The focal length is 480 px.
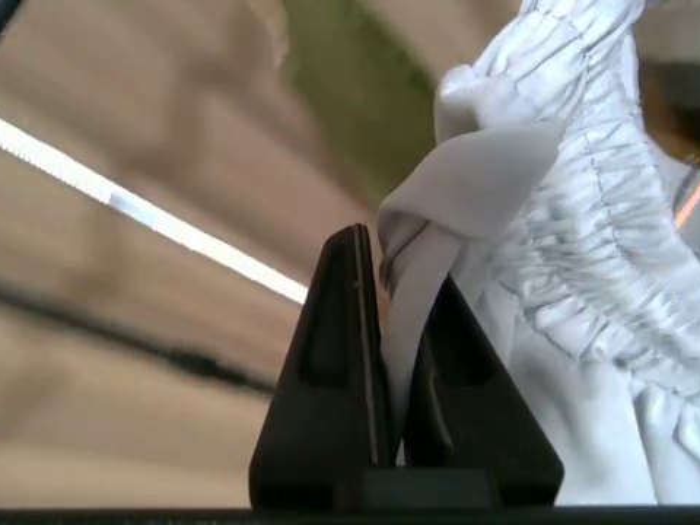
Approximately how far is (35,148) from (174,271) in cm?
22.6

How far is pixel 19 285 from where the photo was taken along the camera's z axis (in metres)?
0.555

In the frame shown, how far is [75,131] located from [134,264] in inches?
7.06

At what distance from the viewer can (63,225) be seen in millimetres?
558

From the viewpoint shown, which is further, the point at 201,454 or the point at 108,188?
the point at 201,454

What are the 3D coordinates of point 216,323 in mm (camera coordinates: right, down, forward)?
(-207, 93, 732)

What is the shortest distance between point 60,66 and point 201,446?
0.605 meters

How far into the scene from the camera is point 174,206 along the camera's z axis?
63.2 centimetres

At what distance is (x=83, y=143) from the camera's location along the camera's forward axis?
0.544 meters

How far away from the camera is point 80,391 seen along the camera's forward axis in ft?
2.083

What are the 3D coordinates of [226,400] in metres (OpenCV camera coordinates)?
(-0.207, 0.231, 0.789)

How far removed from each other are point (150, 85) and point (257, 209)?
0.222m

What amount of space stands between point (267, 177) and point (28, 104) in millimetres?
304

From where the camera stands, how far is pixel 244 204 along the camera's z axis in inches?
27.45

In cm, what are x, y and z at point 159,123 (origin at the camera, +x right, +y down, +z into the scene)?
(-23.9, -17.5, 58.7)

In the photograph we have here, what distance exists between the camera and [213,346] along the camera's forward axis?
74.4cm

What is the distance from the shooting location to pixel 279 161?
0.706 m

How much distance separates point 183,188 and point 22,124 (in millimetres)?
191

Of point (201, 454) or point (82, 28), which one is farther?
point (201, 454)

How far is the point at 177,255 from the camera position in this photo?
2.141 feet
